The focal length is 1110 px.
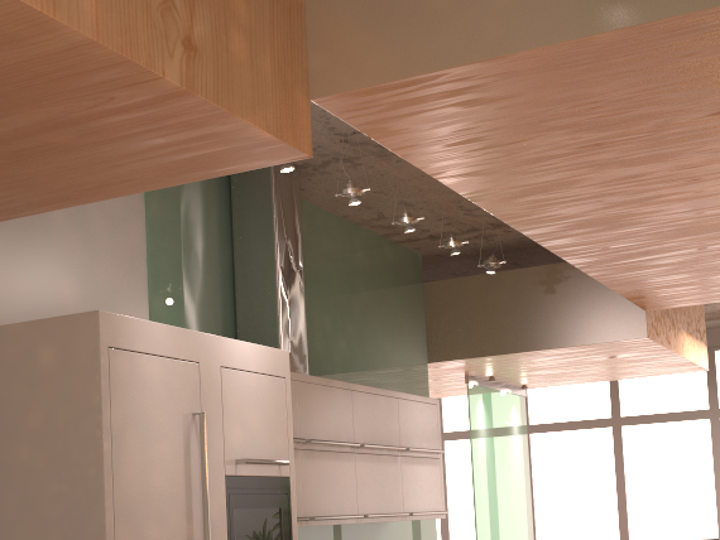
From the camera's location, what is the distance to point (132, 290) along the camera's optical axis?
506cm

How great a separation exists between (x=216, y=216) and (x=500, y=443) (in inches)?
160

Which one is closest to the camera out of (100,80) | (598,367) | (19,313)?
(100,80)

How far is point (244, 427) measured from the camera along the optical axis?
14.4 ft

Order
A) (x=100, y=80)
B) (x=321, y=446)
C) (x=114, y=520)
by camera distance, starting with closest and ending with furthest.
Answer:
(x=100, y=80) < (x=114, y=520) < (x=321, y=446)

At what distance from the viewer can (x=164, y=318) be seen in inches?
205

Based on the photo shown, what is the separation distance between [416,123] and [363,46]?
0.36 m

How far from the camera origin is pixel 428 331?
7825mm

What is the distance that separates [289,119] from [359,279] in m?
3.76

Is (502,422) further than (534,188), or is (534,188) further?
(502,422)

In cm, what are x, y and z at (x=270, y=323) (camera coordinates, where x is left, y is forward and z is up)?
(44, 557, -27)

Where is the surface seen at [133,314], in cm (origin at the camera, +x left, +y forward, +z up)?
(100, 504, -20)

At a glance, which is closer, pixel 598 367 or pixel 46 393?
pixel 46 393

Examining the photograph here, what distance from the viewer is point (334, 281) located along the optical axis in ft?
22.1

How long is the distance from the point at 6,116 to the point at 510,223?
8.04ft

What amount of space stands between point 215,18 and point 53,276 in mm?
1945

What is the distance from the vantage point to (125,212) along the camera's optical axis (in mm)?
5121

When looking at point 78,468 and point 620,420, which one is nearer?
point 78,468

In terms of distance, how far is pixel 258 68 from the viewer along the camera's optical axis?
319 cm

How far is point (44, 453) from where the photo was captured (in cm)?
375

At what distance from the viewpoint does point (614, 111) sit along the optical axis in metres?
3.60

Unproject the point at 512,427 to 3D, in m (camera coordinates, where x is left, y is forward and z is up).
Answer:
(-1.28, 9.24, -1.31)

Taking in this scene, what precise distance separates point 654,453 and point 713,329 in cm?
140
